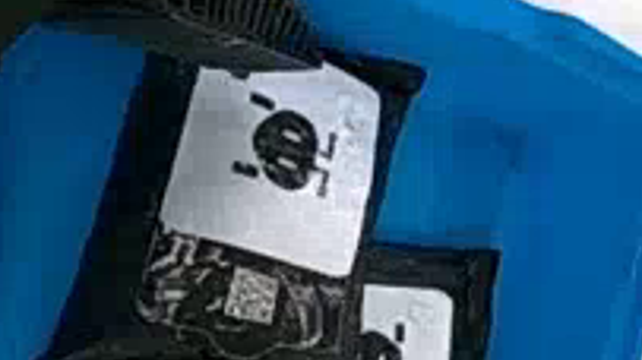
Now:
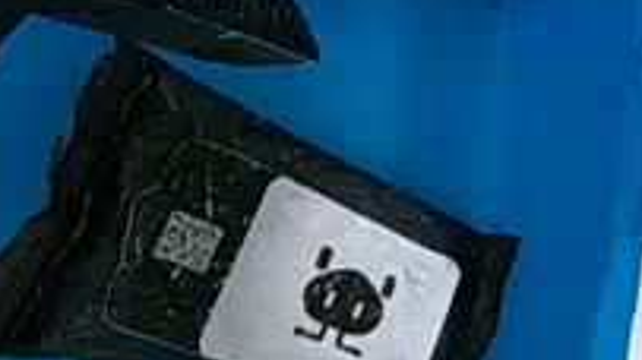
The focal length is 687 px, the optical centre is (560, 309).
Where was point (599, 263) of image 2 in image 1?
out of view
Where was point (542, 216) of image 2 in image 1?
[535, 351]
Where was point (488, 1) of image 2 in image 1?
[507, 162]
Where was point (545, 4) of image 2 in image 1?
[557, 181]
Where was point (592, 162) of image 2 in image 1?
[583, 323]
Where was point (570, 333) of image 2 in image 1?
out of view
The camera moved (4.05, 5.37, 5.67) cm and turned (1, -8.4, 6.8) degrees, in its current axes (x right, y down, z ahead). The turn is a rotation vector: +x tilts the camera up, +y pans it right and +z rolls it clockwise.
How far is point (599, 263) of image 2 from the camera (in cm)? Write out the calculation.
Same point in image 1: out of view, so can't triangulate
Estimated depth ≈ 21.4 cm
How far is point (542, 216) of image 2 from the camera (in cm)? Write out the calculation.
Same point in image 1: (535, 351)
Lens distortion: small
Without the rotation = (535, 351) rotated by (-1, 8.4, -6.8) degrees = (642, 360)
Shift in y = 360 - 216 = 144 px
Pixels from centre = 360 - 309 = 51 px
Depth = (focal length · move down - pixels from centre · move ahead) / shift = (687 · 5.37 - 51 · 5.67) / 144 = (3689.19 - 289.17) / 144 = 3400.02 / 144 = 23.6 cm
